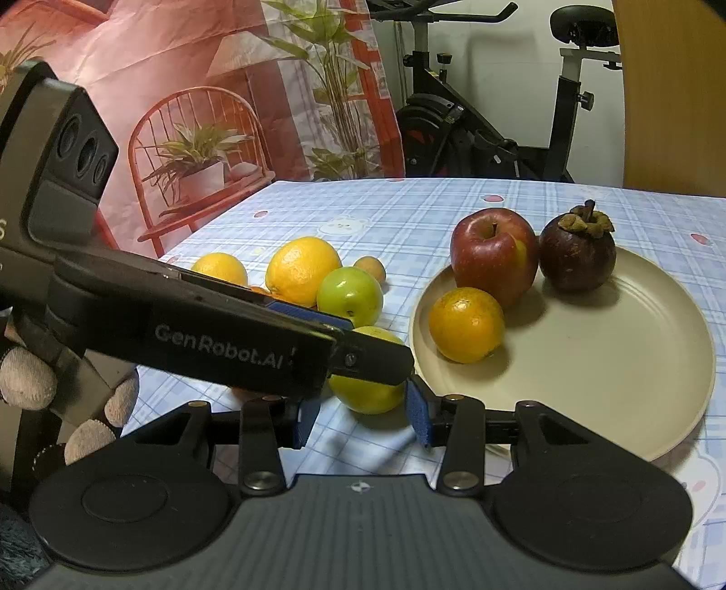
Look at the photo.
What distance is there between point (115, 62) and point (320, 89)?
[1] 64.7 cm
[2] 110.4 cm
-> [1]
Estimate how far from the lens point (157, 223) is.
[1] 45.0 cm
[2] 13.1 cm
[3] 24.3 cm
[4] 83.3 cm
-> [4]
Which one's further back, point (497, 100) or point (115, 62)?
[1] point (115, 62)
[2] point (497, 100)
-> [2]
whats closer to the camera point (87, 174) or point (320, 89)
[1] point (87, 174)
[2] point (320, 89)
-> [1]
Tell me how far it is between point (285, 161) and point (87, 174).
[1] 97.0 cm
[2] 327.1 cm
[3] 52.8 cm
[4] 178.1 cm
-> [1]
